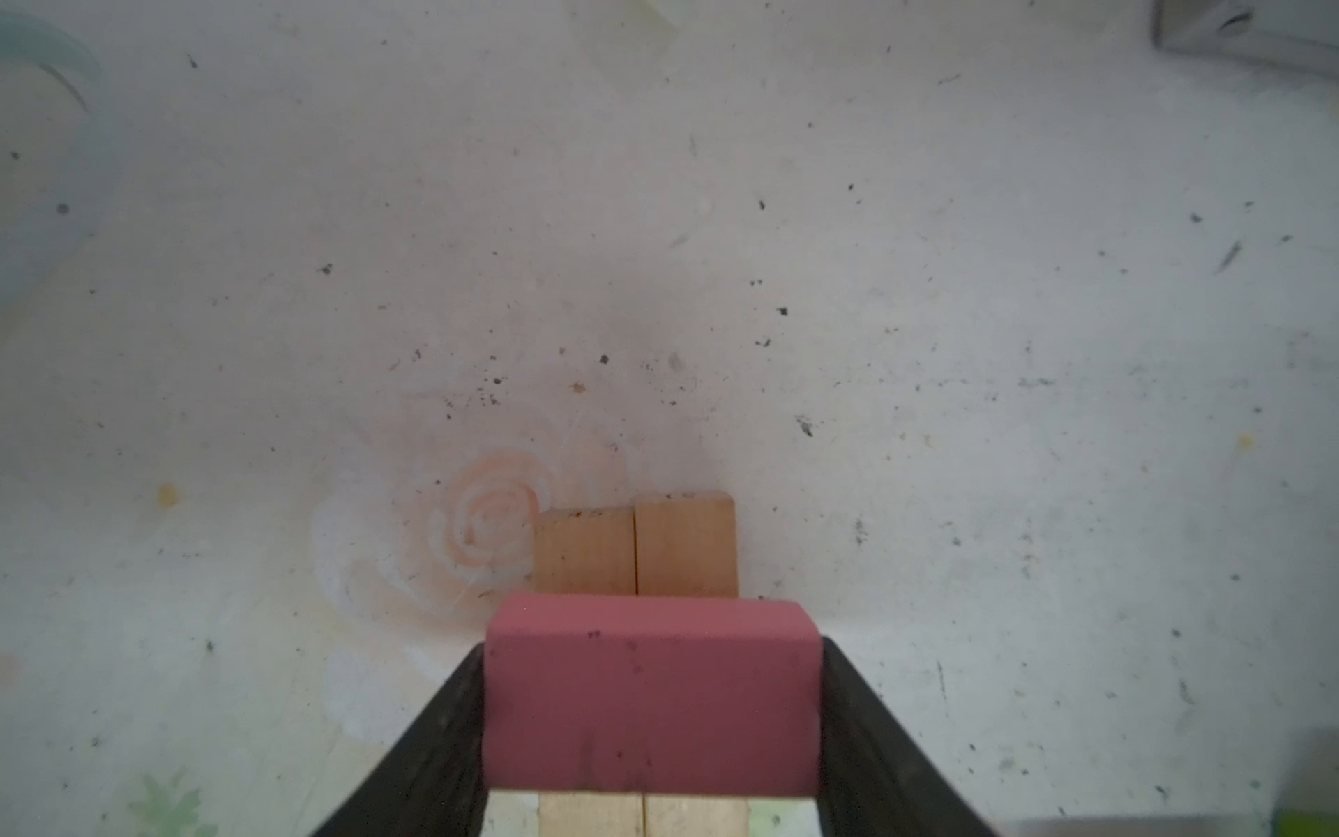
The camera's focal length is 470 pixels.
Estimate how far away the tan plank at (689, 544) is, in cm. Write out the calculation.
Physical size ≈ 2.4 cm
Edges: (636, 545), (736, 544)
Apparent size = √((736 - 636)² + (545 - 544)²) = 100 px
Distance from the camera = focal length × physical size / apparent size = 470 × 2.4 / 100 = 11.3 cm
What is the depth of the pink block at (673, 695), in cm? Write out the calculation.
Physical size ≈ 6.0 cm
Edges: (484, 690), (818, 699)
Apparent size = √((818 - 484)² + (699 - 690)²) = 334 px
Distance from the camera = focal length × physical size / apparent size = 470 × 6.0 / 334 = 8.4 cm
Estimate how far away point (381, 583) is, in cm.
12.5
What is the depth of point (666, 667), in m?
0.084
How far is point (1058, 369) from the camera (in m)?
0.134
